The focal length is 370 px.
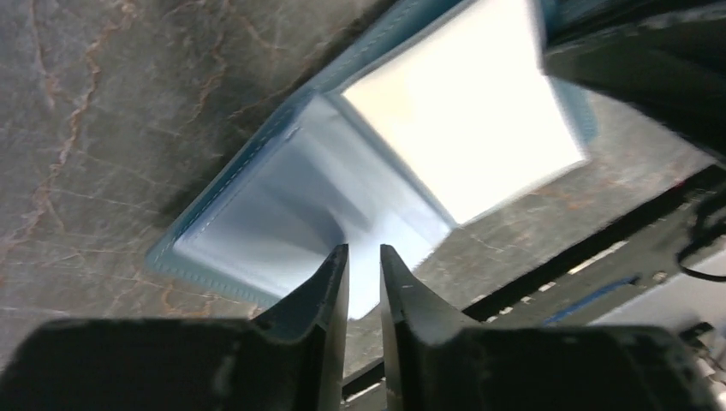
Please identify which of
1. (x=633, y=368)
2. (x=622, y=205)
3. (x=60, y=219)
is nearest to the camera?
(x=633, y=368)

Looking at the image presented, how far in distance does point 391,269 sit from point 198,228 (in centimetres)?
6.9

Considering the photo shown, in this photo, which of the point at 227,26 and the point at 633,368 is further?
the point at 227,26

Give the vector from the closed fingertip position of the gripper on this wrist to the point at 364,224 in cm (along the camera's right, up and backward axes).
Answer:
(0.0, 1.1, -0.1)

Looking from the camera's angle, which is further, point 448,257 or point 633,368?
point 448,257

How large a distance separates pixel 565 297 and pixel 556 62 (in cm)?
22.7

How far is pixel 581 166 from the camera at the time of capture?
0.187 meters

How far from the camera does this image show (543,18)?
11.9cm

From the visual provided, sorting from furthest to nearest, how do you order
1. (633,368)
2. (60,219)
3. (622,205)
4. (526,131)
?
(622,205), (526,131), (60,219), (633,368)

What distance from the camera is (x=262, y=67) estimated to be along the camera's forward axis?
4.26 inches

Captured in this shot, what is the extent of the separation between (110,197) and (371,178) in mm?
88

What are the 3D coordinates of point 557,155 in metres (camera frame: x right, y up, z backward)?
(0.081, 0.022, -0.159)

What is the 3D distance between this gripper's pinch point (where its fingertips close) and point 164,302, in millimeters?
91

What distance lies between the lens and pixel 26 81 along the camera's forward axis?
0.093 metres

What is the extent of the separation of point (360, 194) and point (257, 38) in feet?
0.207

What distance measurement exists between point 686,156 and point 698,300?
284mm

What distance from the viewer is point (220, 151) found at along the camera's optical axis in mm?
121

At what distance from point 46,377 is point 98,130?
9.8cm

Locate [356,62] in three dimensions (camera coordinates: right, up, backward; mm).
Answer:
(-4, 45, -114)

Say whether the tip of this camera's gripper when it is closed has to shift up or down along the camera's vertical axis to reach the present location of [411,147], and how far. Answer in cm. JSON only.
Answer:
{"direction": "up", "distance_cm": 4.0}

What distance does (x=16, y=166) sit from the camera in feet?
0.346

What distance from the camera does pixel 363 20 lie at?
0.353 feet

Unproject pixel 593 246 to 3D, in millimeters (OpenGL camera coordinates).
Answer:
(153, -27, -252)

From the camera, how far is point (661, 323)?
0.415 meters

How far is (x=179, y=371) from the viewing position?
0.031 metres

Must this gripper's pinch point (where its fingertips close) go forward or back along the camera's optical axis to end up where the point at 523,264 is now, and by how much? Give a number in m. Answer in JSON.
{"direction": "forward", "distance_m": 0.086}

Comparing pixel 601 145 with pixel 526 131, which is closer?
pixel 526 131
